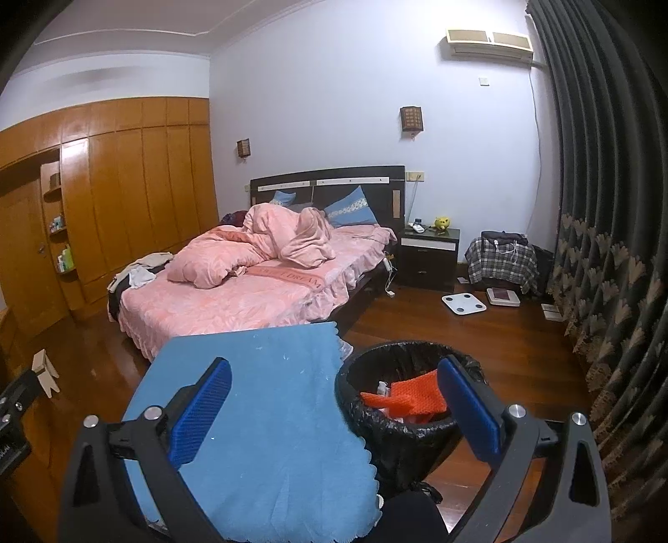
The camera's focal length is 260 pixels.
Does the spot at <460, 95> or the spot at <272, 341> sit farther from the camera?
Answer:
Probably the spot at <460, 95>.
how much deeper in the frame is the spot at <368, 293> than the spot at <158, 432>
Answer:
5.9 ft more distance.
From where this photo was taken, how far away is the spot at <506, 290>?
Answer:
About 6.0 ft.
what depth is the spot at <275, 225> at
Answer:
5.1 ft.
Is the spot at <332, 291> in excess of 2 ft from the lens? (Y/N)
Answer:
Y
